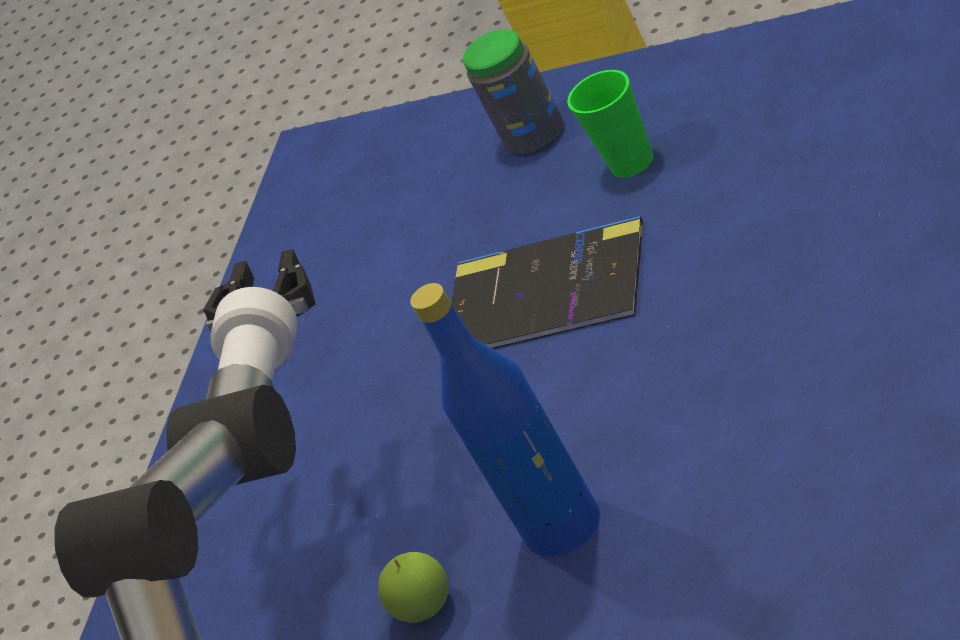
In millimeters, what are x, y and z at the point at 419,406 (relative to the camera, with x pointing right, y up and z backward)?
(-62, -88, -2152)

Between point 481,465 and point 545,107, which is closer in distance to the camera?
point 481,465

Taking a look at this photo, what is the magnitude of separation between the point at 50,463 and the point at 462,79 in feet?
3.707

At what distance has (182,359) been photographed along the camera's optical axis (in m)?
3.963

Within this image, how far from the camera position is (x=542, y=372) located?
211.0cm

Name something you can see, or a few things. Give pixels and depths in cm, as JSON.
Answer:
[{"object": "jar", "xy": [512, 92], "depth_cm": 233.1}, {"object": "bottle", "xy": [508, 434], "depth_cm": 182.0}]

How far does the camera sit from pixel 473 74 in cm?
233.0

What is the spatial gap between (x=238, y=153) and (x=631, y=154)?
7.424 feet

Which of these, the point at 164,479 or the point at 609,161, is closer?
the point at 164,479

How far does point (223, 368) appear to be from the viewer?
187.9cm

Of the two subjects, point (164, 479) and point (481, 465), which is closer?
point (164, 479)

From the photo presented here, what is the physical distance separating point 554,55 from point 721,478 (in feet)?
5.144

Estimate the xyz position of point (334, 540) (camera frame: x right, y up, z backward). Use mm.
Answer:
(-142, -215, -2058)

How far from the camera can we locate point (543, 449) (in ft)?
6.064

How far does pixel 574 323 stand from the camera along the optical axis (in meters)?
2.132

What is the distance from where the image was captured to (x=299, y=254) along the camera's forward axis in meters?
2.440

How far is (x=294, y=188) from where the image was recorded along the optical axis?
254.6cm

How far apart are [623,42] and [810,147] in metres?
1.207
